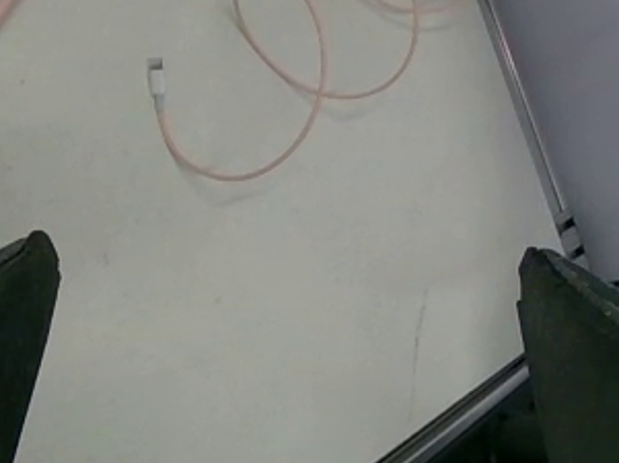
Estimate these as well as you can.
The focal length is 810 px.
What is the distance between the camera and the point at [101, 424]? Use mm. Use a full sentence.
The photo places the point at [101, 424] at a depth of 418 millimetres.
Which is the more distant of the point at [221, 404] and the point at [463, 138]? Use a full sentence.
In terms of distance to the camera, between the point at [221, 404] and the point at [463, 138] the larger belongs to the point at [463, 138].
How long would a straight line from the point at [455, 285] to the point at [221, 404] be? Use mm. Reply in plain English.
Straight-line distance, the point at [455, 285] to the point at [221, 404]: 246 millimetres.
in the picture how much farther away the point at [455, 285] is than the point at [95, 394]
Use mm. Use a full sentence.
With the point at [95, 394] set to zero depth, the point at [455, 285] sits at 224 millimetres.
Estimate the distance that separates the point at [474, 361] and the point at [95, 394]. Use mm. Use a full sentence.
Between the point at [474, 361] and the point at [95, 394], the distance is 325 millimetres.
